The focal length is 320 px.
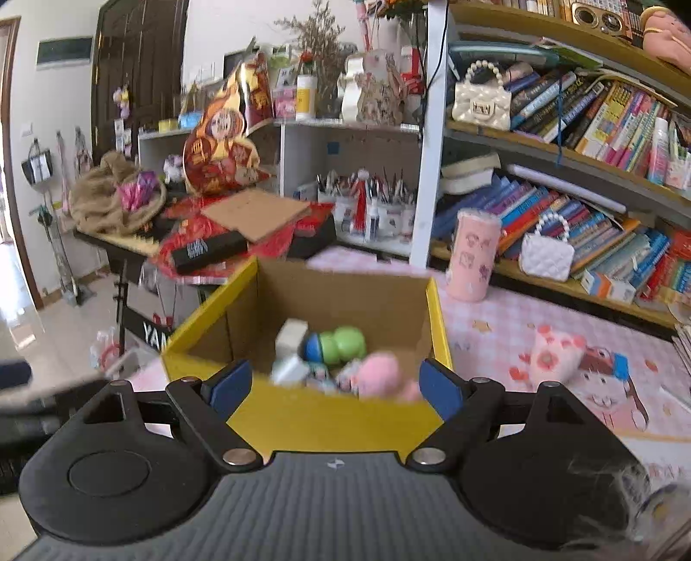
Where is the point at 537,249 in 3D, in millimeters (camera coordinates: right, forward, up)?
(447, 601, 82)

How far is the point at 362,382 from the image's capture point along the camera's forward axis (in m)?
0.308

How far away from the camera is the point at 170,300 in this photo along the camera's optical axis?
1365 millimetres

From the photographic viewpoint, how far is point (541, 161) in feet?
1.963

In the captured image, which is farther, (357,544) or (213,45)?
(213,45)

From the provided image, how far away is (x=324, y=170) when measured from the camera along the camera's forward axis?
3.400 feet

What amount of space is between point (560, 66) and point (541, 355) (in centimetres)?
61.8

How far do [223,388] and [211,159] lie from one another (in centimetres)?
88.3

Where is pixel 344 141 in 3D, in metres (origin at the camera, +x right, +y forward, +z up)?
(0.038, 1.002, 0.484)

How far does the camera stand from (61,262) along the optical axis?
5.565 ft

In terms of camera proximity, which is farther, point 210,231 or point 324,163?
point 324,163

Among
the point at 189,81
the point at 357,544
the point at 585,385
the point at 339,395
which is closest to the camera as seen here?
the point at 357,544

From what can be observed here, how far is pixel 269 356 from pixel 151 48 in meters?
1.846

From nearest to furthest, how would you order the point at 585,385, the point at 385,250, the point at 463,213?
the point at 585,385 < the point at 463,213 < the point at 385,250

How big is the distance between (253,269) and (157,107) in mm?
1546

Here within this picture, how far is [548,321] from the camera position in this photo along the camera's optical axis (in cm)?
53.5

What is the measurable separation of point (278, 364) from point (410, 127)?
0.602 metres

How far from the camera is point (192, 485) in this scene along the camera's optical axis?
44 millimetres

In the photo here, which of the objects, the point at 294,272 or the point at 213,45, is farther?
the point at 213,45

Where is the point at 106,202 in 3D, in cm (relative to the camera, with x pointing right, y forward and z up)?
(-77.6, 87.9, 29.0)

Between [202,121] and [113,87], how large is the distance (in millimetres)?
1484

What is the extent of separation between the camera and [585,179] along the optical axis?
558 mm

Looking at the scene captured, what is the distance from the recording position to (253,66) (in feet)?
2.523
